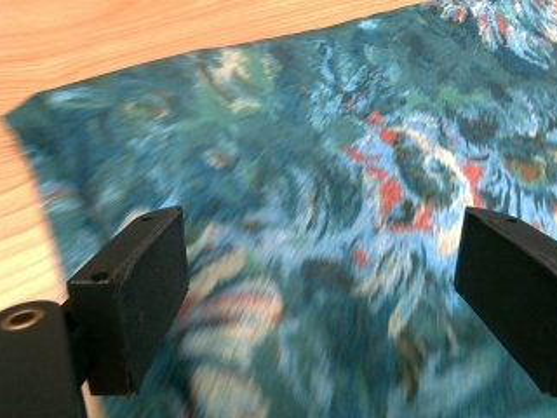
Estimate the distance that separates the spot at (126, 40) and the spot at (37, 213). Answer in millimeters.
About 95 mm, straight-line.

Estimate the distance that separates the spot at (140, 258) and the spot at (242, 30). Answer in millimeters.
About 157 mm, straight-line.

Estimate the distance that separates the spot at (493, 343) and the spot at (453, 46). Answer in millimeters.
About 146 mm, straight-line.

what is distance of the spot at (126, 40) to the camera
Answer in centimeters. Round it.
Close to 18 cm.

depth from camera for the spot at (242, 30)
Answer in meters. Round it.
0.19 m or so.

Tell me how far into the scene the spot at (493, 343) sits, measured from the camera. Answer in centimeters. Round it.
The depth is 12 cm.

